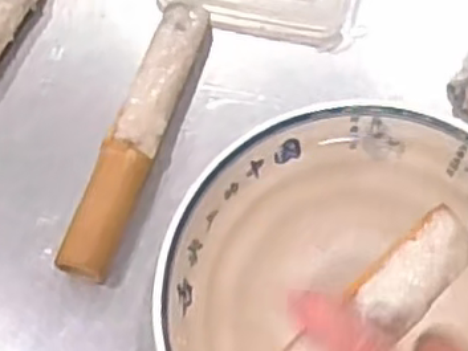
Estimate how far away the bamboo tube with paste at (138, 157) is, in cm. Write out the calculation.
Opposite edges: (191, 5), (77, 276)
Actual span: about 19.1 cm
Span in the image = sqrt((191 - 77)^2 + (276 - 5)^2) = 294 px
Focal length: about 850 px
Depth = focal length * actual span / span in the image = 850 * 19.1 / 294 = 55.2 cm
